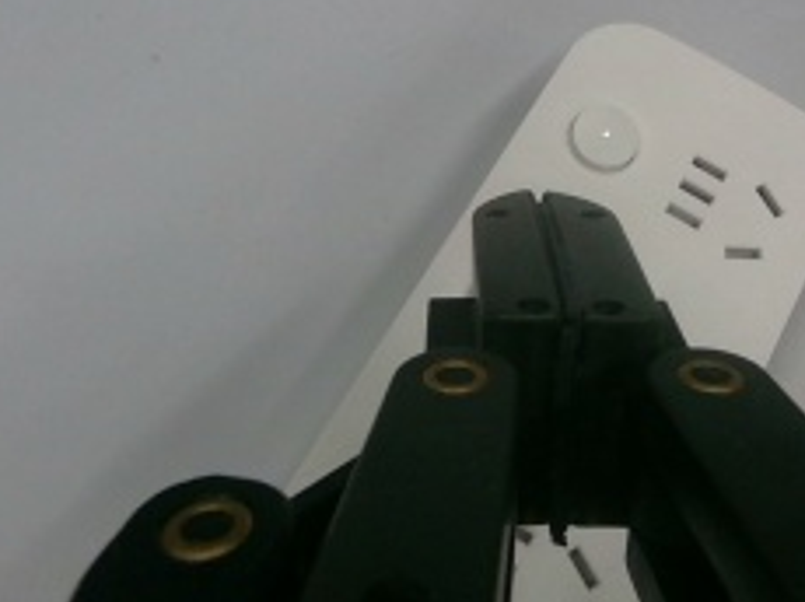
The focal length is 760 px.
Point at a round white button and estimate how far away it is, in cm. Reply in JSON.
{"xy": [603, 127], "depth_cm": 16.2}
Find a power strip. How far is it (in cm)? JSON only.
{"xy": [652, 134], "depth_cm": 16.4}
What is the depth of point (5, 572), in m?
0.155
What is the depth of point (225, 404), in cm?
16.9
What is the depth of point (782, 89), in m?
0.207
